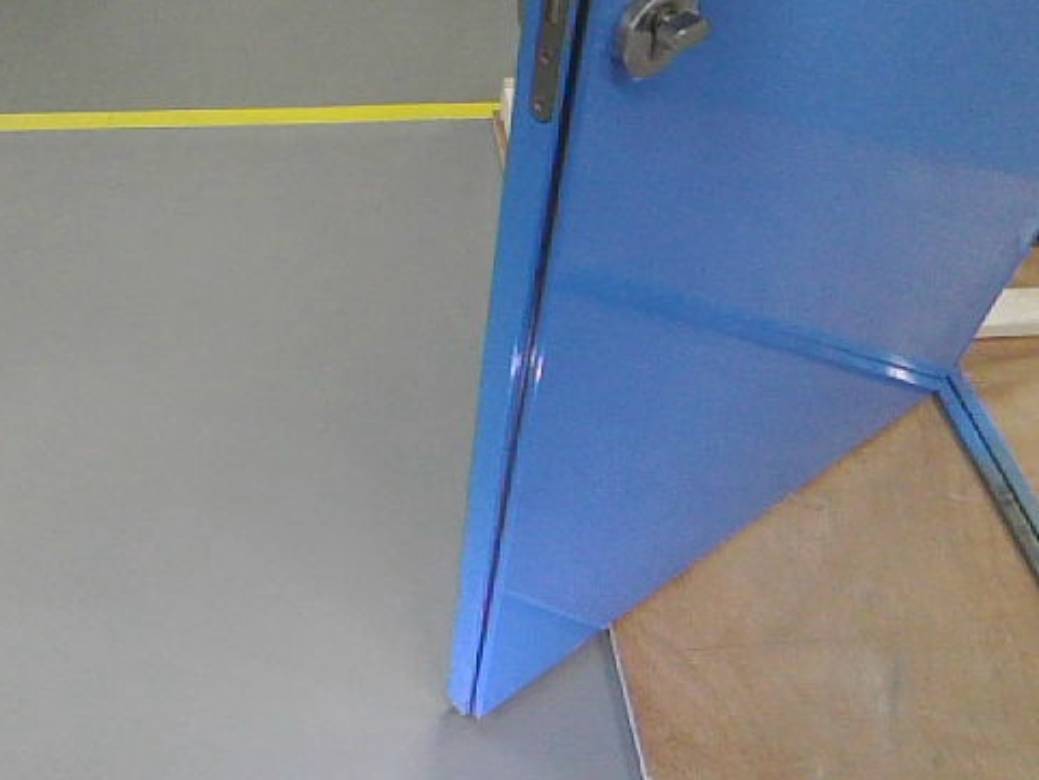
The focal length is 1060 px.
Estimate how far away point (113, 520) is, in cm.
152.9
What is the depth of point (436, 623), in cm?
142.0
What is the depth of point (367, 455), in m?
1.600
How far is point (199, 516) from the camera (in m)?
1.535
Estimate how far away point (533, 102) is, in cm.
65.3
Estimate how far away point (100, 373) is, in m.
1.718
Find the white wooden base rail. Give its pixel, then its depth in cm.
(1018, 311), 169.4 cm
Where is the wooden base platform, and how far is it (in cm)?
(859, 709), 132.0 cm
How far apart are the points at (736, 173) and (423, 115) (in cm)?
142.5
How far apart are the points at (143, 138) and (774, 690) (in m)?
1.496
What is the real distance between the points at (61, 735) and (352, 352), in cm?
73.4
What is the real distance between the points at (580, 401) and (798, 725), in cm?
67.3
